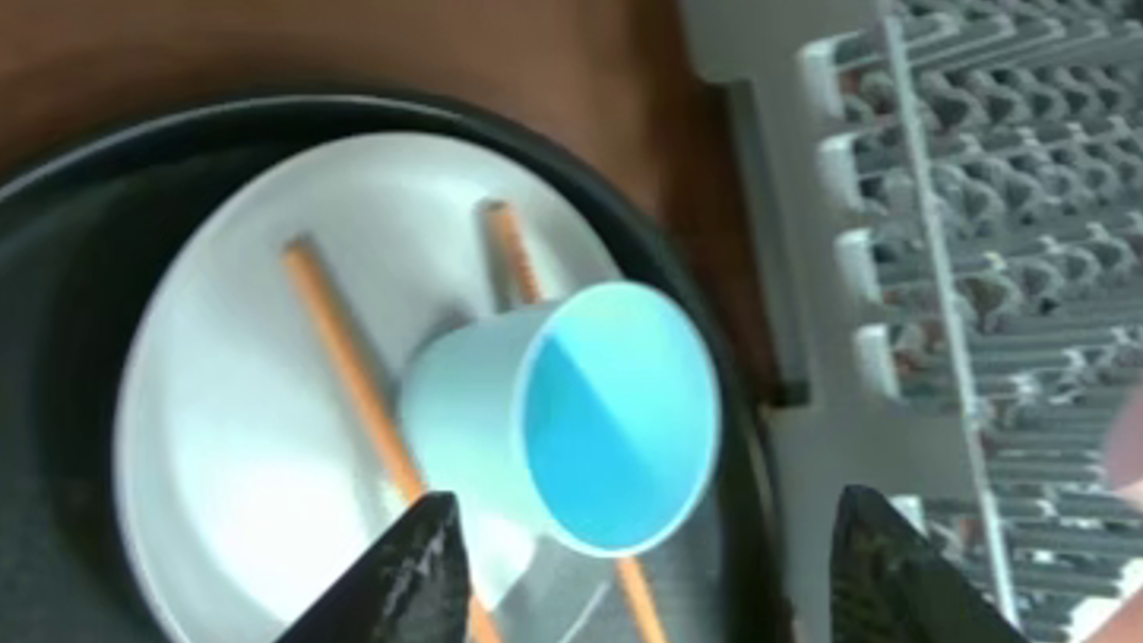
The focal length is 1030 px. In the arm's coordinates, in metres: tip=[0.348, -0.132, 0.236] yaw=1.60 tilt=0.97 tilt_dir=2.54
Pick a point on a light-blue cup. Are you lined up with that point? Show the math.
Light-blue cup: at (596, 413)
Going straight down, the gripper lands at: (56, 482)
Offset right in the picture ≈ 0.143 m
Offset up in the picture ≈ 0.023 m
Picture right, in the arm's axes = (cos(yaw), sin(yaw)) = (cos(1.60), sin(1.60)) = (-0.029, 1.000)
Picture up, in the arm's axes = (-sin(yaw), cos(yaw)) = (-1.000, -0.029)
Move = offset right × picture right + offset up × picture up = 0.143 × (-0.029, 1.000) + 0.023 × (-1.000, -0.029) = (-0.027, 0.142) m
Target = tip + move = (0.348, -0.132) + (-0.027, 0.142) = (0.321, 0.010) m
Length of the move = √((-0.027)² + 0.142²) = 0.145 m
Lined up (within 0.02 m)? 0.145 ≥ 0.02, so no
